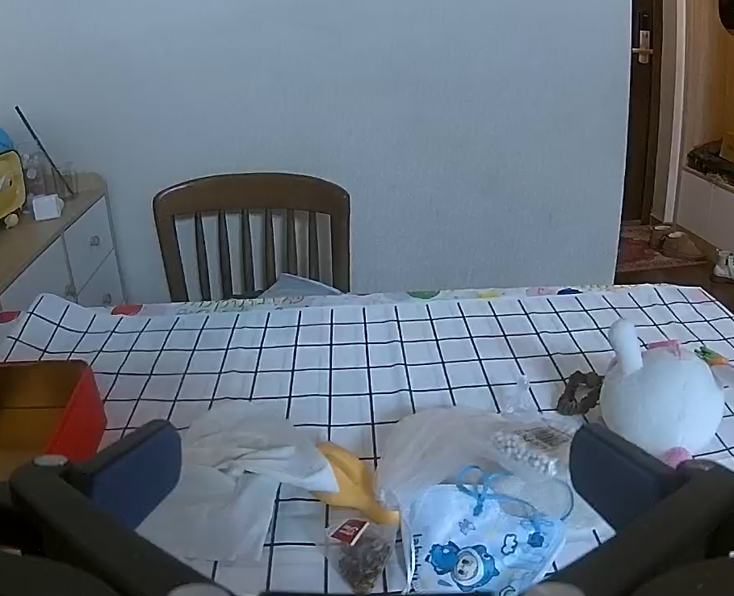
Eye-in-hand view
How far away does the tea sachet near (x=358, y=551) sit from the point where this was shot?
Approximately 39.0 cm
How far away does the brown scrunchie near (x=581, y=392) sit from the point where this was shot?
Approximately 54.0 cm
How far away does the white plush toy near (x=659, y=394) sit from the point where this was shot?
Approximately 42.7 cm
